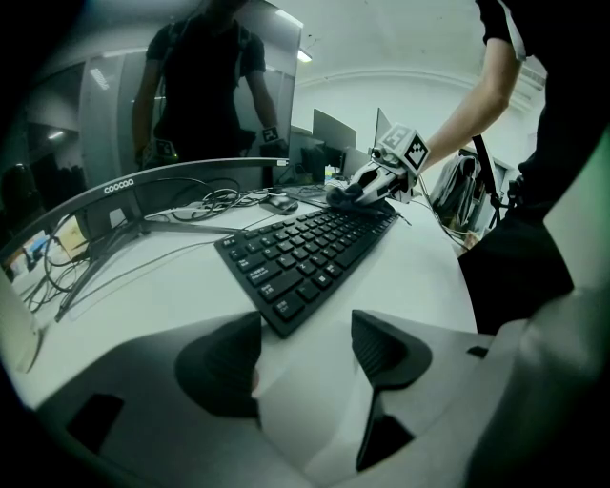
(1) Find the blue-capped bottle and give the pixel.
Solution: can't see any blue-capped bottle
